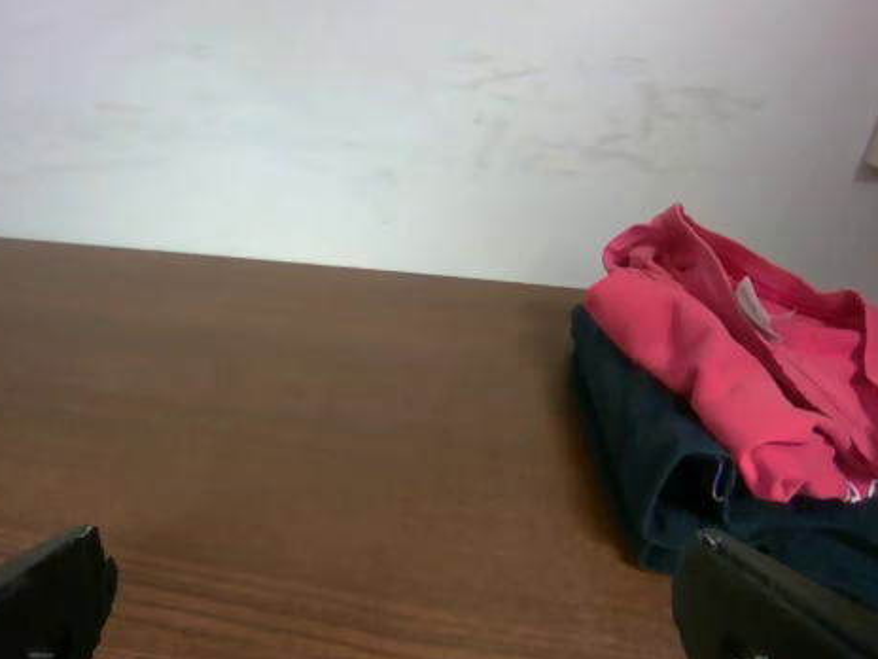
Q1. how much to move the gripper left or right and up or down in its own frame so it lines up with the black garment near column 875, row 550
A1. right 23.5 centimeters / down 14.8 centimeters

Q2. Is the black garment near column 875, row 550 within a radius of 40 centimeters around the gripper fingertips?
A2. yes

